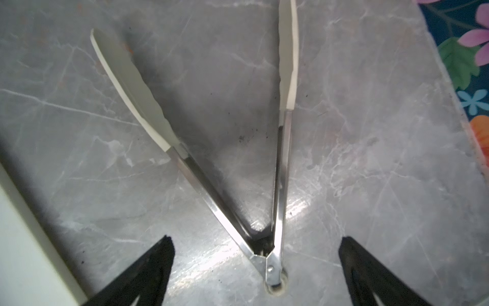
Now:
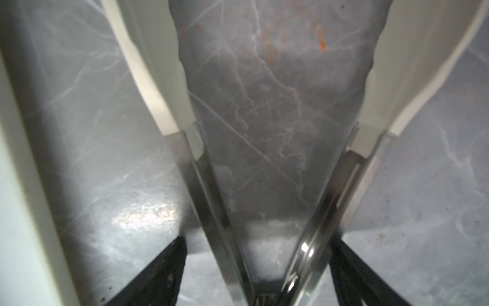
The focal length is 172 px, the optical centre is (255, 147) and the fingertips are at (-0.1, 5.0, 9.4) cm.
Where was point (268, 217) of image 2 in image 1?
[156, 160]
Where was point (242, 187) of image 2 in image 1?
[130, 148]
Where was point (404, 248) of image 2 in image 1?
[265, 139]
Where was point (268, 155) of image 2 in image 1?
[134, 122]
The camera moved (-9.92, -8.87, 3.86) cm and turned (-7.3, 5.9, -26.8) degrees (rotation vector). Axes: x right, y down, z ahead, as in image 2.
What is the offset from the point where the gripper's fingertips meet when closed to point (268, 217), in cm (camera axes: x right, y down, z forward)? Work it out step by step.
In image 1: (156, 160)
Lens distortion: small
Without the rotation = (156, 160) rotated by (7.3, -5.9, 26.8) degrees = (140, 85)
Parallax in y = 85 - 217 = -132 px
Pixels from centre = 85 - 147 = -62 px
Depth = (focal length · move down - pixels from centre · move ahead) / parallax = (172 · (-8.87) - (-62) · 3.86) / (-132) = (-1525.64 - (-239.32)) / (-132) = -1286.32 / (-132) = 9.7 cm
Right of the camera ≈ 0.7 cm
Down from the camera ≈ 3.7 cm
From the fingertips = (right, down, depth) - fingertips = (0.7, 3.7, 9.7) - (-0.1, 5.0, 9.4) = (0.8, -1.3, 0.3) cm
Between the fingers? maybe
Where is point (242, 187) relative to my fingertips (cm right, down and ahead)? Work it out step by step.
In image 1: (130, 148)
Lens distortion: small
Without the rotation = (130, 148) rotated by (7.3, -5.9, 26.8) degrees = (117, 58)
Parallax in y = 58 - 187 = -129 px
Pixels from centre = 58 - 147 = -89 px
Depth = (focal length · move down - pixels from centre · move ahead) / parallax = (172 · (-8.87) - (-89) · 3.86) / (-129) = (-1525.64 - (-343.54)) / (-129) = -1182.1 / (-129) = 9.2 cm
Right of the camera = (x - centre x) · depth / focal length = (242 - 255) · 9.2 / 172 = -0.7 cm
Down from the camera = (y - centre y) · depth / focal length = (187 - 147) · 9.2 / 172 = 2.1 cm
From the fingertips = (right, down, depth) - fingertips = (-0.7, 2.1, 9.2) - (-0.1, 5.0, 9.4) = (-0.6, -2.9, -0.2) cm
Between the fingers? no
